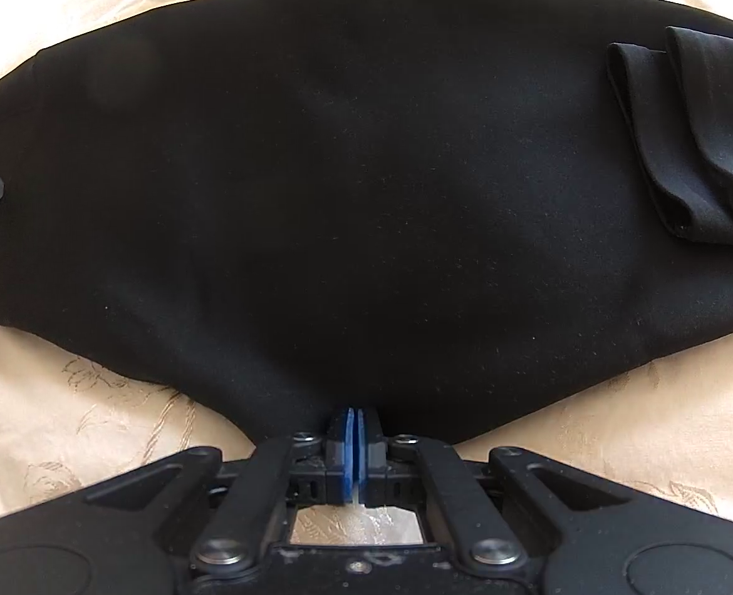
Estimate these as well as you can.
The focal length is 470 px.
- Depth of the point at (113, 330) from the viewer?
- approx. 15.5 centimeters
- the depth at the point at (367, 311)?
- approx. 15.4 centimeters
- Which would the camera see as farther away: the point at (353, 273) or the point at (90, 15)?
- the point at (90, 15)
